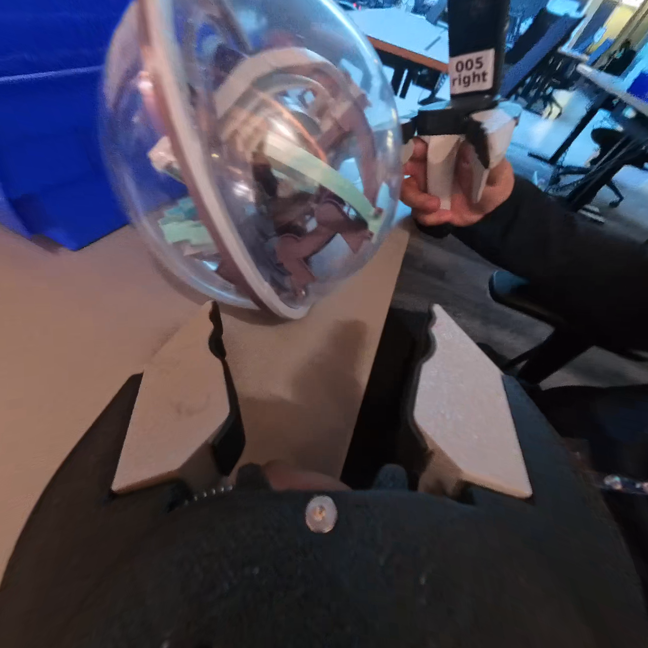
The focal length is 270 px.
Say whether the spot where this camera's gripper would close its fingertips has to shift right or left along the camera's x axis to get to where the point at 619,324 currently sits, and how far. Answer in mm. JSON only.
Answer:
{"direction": "right", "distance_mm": 365}

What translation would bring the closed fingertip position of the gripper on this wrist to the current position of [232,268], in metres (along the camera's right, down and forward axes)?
(-0.038, -0.008, -0.038)

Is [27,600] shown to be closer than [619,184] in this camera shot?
Yes

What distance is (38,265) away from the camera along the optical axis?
0.627 feet

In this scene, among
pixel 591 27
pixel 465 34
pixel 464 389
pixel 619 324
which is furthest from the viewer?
pixel 591 27

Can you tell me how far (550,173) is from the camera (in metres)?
2.94

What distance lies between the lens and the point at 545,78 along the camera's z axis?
4480 mm

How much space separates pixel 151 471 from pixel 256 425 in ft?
0.33

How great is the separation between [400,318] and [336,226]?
150 mm

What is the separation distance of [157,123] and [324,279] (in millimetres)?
89

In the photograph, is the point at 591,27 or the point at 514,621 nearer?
the point at 514,621

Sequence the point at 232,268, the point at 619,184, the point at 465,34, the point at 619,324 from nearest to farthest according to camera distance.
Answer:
the point at 232,268 → the point at 465,34 → the point at 619,324 → the point at 619,184

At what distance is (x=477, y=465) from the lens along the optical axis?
61 millimetres

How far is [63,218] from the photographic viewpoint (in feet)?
0.60

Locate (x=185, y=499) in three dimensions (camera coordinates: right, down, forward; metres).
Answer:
(-0.031, 0.039, 0.061)

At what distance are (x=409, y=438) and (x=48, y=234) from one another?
259 mm

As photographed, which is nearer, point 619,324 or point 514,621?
point 514,621

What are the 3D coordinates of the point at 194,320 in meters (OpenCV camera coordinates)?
(-0.053, -0.001, 0.111)

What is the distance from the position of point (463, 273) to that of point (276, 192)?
1706mm

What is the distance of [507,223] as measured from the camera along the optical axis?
32.0 cm

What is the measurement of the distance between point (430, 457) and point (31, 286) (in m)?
0.26

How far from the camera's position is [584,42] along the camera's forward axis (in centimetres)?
480.9

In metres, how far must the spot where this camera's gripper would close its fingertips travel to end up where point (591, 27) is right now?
8.43

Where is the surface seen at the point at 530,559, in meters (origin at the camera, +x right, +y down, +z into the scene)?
(0.035, 0.040, 0.047)

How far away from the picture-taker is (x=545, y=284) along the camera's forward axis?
35.4cm

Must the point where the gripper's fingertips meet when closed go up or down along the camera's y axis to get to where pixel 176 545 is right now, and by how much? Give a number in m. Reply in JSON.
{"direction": "down", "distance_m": 0.052}

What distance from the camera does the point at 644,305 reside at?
1.022 ft
